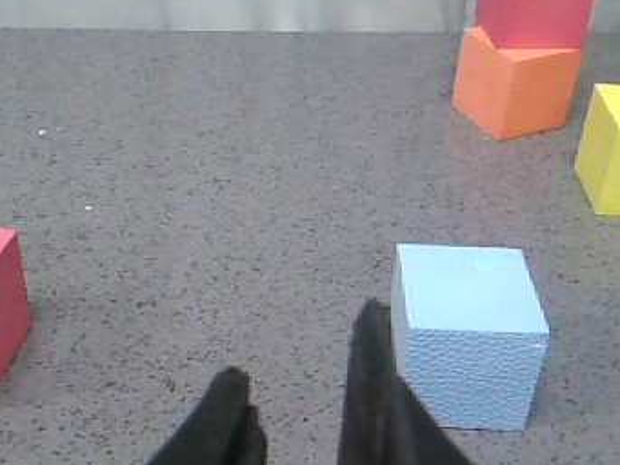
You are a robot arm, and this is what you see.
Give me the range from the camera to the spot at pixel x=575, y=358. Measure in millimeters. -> about 447 millimeters
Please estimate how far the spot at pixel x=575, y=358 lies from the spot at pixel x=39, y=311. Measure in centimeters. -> about 27.3 centimeters
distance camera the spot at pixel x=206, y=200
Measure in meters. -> about 0.552 meters
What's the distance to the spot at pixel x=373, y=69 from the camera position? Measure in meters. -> about 0.718 meters
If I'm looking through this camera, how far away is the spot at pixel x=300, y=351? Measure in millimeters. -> about 444 millimeters
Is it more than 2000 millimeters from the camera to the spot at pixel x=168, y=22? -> no
